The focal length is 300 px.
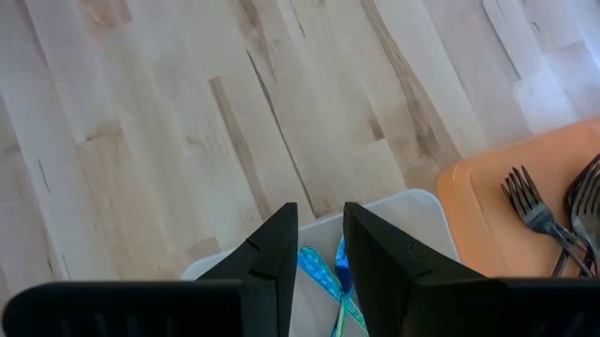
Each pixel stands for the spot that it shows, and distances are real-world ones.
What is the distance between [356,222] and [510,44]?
0.305 meters

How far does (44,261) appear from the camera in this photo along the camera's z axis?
0.854 ft

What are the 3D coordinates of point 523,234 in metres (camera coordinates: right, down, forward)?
(0.202, 0.061, 0.271)

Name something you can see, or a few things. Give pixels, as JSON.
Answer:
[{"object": "clear tray", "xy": [413, 202]}]

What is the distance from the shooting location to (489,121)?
28.3 centimetres

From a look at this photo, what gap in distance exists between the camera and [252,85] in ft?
0.921

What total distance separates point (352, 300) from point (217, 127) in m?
0.191

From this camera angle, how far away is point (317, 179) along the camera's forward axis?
0.274 metres

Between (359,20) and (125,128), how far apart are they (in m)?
0.239

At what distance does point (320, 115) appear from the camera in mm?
280

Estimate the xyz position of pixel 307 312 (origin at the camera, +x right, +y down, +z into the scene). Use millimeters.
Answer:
(7, 125, 261)

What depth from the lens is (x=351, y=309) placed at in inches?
10.11

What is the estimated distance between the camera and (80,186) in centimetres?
26.7

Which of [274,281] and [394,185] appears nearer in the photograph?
[274,281]

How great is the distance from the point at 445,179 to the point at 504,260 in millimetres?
89

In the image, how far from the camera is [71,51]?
0.279 m

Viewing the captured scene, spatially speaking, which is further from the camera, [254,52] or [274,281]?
[254,52]

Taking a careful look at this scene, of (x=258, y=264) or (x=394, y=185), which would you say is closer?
(x=258, y=264)
